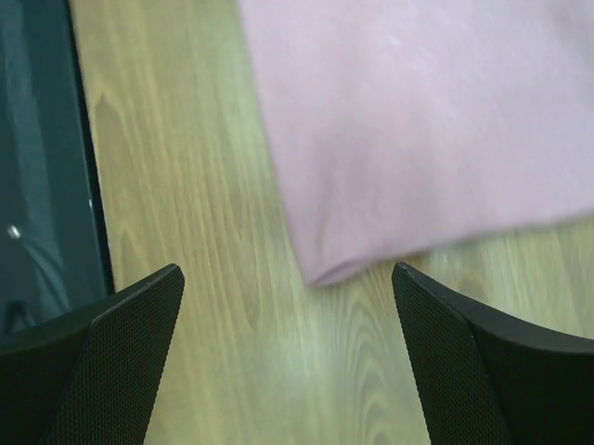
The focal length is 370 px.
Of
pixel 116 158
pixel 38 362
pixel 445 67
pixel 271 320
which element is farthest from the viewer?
pixel 116 158

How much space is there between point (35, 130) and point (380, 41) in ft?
0.92

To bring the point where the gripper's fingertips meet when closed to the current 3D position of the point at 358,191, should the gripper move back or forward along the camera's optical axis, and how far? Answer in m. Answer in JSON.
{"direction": "forward", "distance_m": 0.063}

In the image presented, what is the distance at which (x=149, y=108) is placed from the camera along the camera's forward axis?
0.27m

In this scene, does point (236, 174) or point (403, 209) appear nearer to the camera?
point (403, 209)

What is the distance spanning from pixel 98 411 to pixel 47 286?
26.7 cm

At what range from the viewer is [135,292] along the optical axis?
113 mm

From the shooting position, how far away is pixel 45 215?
0.983 feet

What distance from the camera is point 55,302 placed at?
11.81 inches

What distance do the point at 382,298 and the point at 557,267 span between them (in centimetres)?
10.4

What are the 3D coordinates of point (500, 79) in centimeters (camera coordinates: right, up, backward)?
(10.9, 7.9, -19.5)

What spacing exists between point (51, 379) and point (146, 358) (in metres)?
0.04

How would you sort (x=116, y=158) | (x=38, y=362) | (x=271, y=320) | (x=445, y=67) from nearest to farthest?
(x=38, y=362)
(x=445, y=67)
(x=271, y=320)
(x=116, y=158)

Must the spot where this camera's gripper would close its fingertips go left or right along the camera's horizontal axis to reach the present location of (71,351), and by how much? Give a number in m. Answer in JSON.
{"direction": "left", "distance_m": 0.044}

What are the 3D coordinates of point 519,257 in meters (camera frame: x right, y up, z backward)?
(0.132, -0.020, -0.218)

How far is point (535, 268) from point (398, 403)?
122 mm

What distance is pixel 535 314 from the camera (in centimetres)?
21.7

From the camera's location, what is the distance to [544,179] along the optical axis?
0.655ft

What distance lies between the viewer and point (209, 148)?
0.26 metres

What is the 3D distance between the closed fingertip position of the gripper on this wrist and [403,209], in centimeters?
9.2

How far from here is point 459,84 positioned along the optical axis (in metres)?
0.20

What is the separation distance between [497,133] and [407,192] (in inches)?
2.26

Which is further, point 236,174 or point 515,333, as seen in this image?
point 236,174

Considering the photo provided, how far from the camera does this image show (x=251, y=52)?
244 mm

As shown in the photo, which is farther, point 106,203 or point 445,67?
point 106,203

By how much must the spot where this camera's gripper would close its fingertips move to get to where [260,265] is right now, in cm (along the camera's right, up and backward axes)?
(-2.2, -0.9, -10.8)

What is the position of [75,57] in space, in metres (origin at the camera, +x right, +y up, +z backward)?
(-0.179, 0.133, -0.288)
